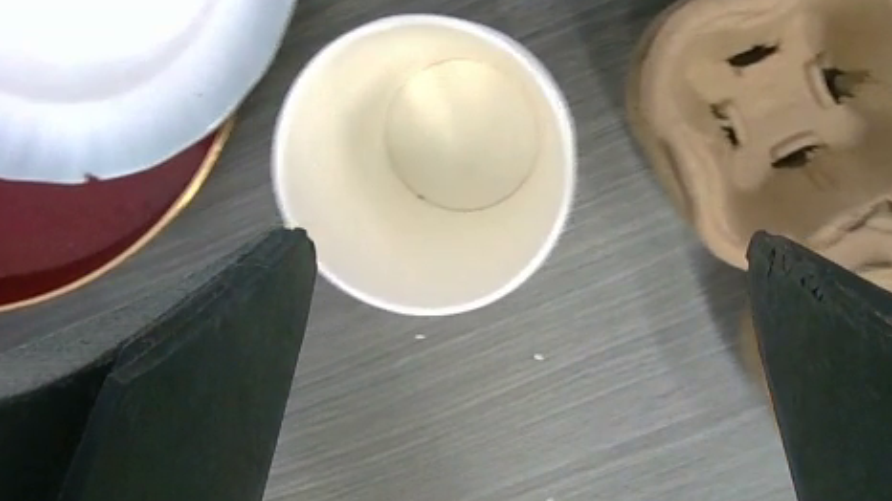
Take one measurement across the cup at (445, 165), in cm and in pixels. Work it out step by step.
Actual size ≈ 8.9 cm
Edge pixels: (272, 165), (575, 165)
Size in the image = 575 - 272 = 303 px
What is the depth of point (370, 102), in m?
0.276
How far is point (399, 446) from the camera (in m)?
0.357
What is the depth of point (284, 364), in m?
0.133
